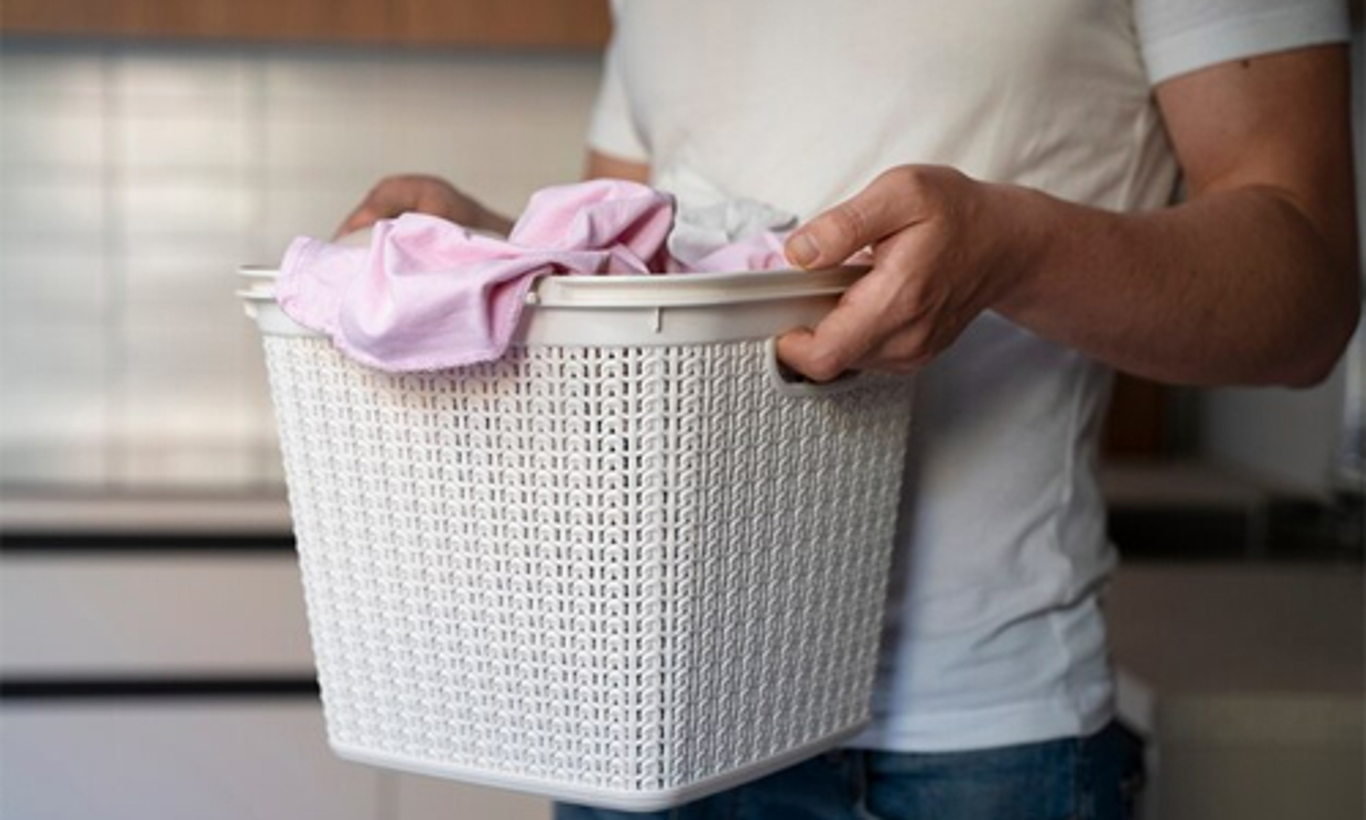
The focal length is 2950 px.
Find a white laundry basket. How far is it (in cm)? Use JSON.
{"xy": [594, 542], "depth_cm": 165.3}
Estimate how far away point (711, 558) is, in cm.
167.2
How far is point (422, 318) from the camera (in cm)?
161.2
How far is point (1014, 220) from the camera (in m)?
1.683
